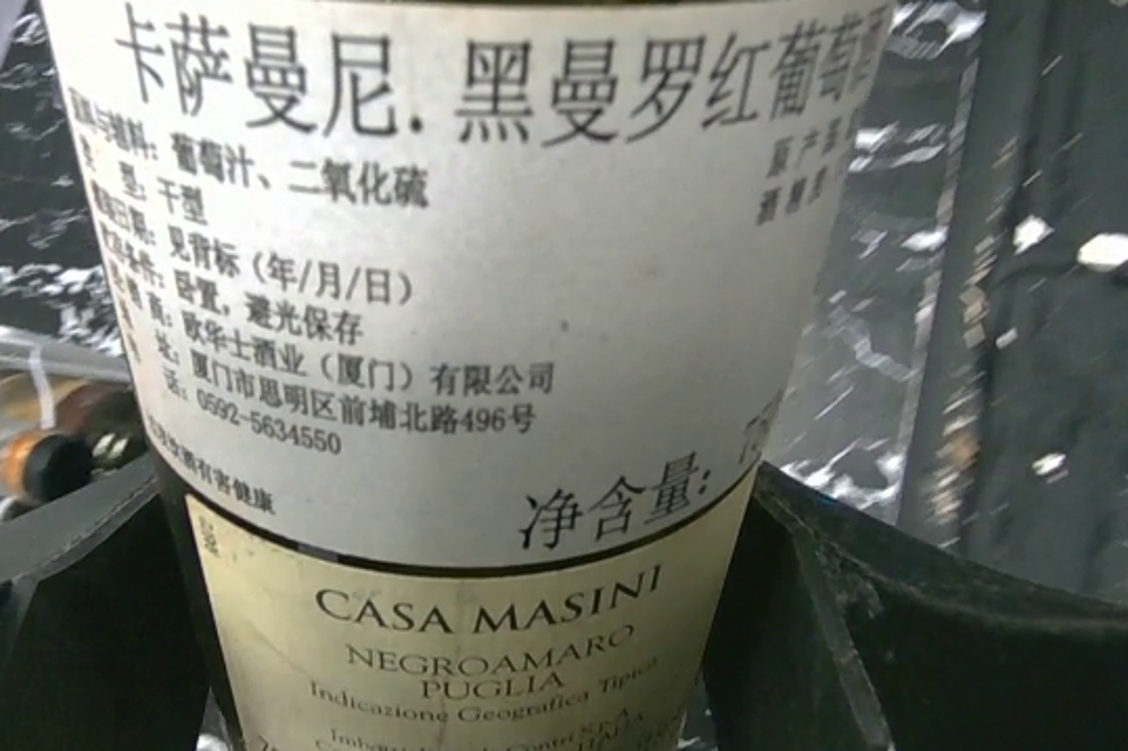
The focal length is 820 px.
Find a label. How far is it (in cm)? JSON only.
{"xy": [465, 268], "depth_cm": 5.3}
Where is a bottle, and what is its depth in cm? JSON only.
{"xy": [465, 118], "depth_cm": 4.8}
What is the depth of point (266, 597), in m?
0.077
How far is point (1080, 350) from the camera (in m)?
0.326
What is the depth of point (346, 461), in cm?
6.4
